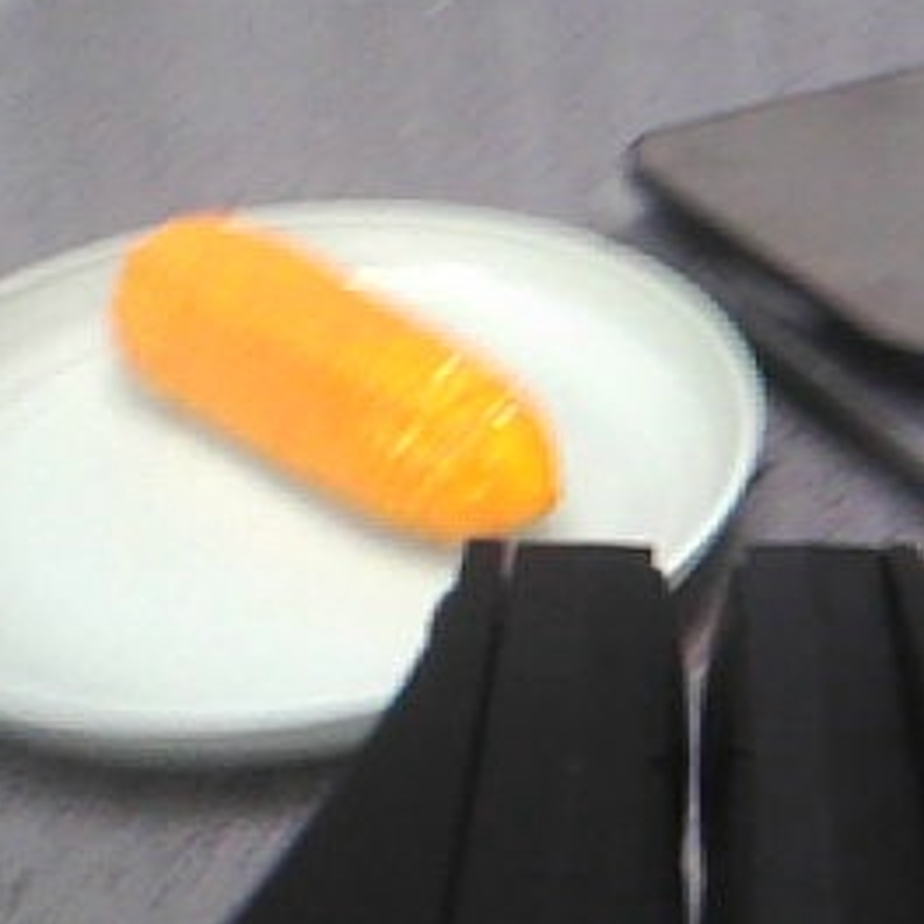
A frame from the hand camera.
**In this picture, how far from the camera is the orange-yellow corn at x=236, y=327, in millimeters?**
380 mm

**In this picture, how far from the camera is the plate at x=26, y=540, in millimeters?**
367 mm

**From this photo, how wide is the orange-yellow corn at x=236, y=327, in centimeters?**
4.2 cm

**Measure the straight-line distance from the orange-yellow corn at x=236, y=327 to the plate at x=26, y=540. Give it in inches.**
2.4 in

